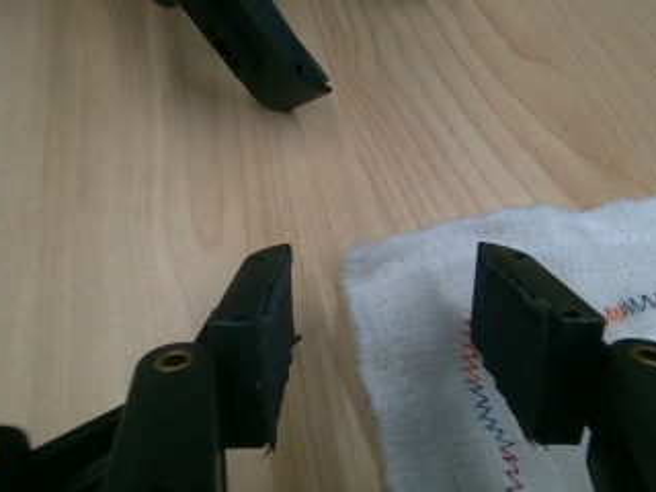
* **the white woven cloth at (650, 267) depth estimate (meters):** 0.12
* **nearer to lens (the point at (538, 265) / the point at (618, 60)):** point at (538, 265)
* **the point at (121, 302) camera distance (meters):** 0.11
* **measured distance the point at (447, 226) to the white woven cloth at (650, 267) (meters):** 0.06
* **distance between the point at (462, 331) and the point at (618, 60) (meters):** 0.13
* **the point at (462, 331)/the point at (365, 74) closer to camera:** point at (462, 331)
